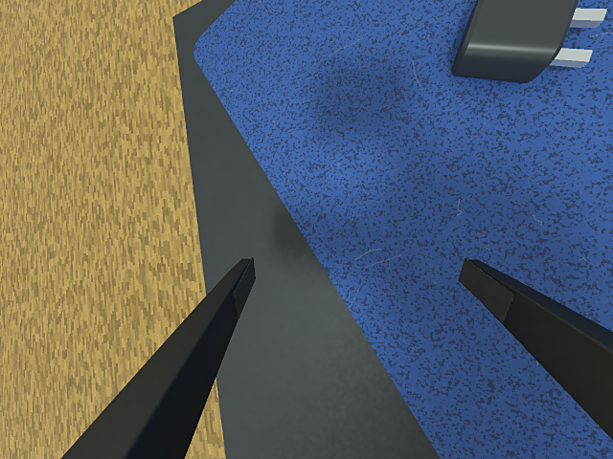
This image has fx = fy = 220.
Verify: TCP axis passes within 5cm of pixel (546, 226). No
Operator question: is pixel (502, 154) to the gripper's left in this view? No
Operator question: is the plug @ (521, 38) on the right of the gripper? Yes
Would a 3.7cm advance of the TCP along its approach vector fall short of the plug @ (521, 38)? Yes
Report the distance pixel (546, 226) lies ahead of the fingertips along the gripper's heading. Pixel (546, 226) is 24mm ahead.
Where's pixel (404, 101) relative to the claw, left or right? It's right for pixel (404, 101).
